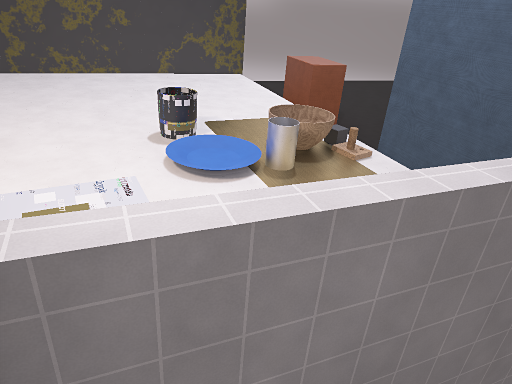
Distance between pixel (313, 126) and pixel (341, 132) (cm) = 12.8 cm
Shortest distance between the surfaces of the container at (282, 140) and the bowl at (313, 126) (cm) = 2.7 cm
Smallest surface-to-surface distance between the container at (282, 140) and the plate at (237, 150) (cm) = 0.8 cm
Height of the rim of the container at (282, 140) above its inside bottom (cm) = 8.2 cm
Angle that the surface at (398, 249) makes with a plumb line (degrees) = 0°
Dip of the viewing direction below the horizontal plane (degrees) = 27°
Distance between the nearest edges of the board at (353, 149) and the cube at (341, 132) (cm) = 1.3 cm
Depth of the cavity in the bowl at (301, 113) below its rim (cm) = 7.2 cm
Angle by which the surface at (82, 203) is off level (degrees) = 0°
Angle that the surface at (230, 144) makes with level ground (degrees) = 21°
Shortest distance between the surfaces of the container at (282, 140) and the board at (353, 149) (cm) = 13.5 cm
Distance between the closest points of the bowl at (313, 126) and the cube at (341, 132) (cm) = 1.3 cm
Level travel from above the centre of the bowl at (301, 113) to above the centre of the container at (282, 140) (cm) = 13.2 cm
